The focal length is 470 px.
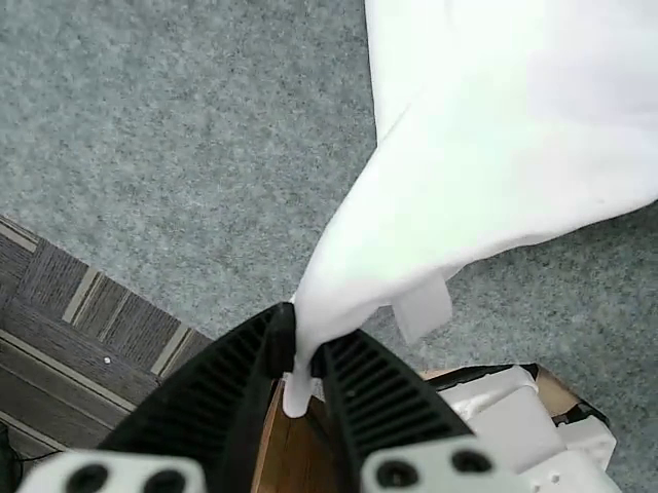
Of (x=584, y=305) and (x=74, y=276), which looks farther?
(x=74, y=276)

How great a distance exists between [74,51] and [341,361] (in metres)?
0.209

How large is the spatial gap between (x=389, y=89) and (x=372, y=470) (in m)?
0.166

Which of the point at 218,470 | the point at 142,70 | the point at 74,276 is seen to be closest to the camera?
the point at 218,470

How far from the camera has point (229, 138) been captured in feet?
0.746

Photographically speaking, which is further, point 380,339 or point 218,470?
point 380,339

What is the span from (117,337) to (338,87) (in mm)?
1211

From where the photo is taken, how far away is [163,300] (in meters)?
0.266

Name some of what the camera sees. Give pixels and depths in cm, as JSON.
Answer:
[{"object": "cardboard box", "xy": [552, 386], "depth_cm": 25.9}]

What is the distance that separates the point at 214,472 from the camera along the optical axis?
0.249 ft

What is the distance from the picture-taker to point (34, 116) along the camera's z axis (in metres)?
0.241

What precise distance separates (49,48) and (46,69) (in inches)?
0.41

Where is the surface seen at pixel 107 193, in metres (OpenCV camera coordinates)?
(-0.112, -0.026, 0.252)

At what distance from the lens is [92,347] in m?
1.269

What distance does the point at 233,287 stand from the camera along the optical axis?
258mm

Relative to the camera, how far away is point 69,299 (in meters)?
1.222

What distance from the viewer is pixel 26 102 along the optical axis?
0.239m

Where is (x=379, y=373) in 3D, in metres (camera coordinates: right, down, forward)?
(0.014, 0.028, 0.101)
